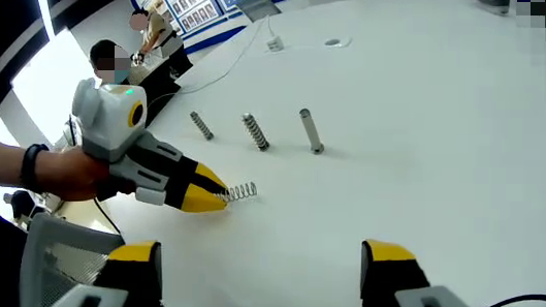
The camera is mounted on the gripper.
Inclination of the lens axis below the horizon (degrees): 41
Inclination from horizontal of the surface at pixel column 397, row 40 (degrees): 0
